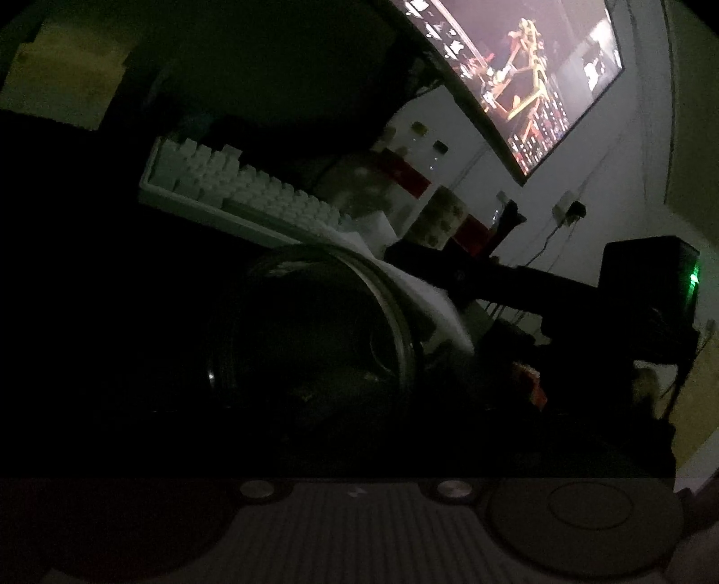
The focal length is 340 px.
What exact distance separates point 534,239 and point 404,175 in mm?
727

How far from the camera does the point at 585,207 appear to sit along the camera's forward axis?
3.583 feet

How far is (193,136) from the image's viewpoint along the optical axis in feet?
1.120

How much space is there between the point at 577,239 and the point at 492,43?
1227 millimetres

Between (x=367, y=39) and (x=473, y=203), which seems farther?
(x=473, y=203)

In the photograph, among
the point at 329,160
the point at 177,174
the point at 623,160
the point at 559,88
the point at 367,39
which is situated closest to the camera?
the point at 177,174

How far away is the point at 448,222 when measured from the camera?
24.52 inches

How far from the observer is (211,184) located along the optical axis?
0.273 m

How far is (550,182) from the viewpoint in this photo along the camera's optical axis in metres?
0.914

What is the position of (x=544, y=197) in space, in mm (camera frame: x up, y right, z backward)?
(378, 642, -955)

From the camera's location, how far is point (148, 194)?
21.5cm

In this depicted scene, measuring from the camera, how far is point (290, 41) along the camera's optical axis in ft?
1.286

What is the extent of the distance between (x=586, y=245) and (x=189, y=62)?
1.592 m

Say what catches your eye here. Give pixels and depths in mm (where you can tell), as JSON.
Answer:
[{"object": "lit monitor", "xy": [516, 76], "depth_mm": 316}, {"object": "round glass container", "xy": [314, 341]}, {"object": "white tissue", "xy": [427, 292]}, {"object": "desk", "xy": [90, 279], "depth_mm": 137}, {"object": "white keyboard", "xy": [237, 184], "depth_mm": 313}]

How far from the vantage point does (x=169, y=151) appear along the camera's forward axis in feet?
0.852

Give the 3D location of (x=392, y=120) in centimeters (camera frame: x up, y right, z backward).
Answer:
(37.3, 7.3, -58.2)

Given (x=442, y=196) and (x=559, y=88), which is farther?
(x=442, y=196)

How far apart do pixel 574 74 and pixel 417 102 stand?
32.4 centimetres
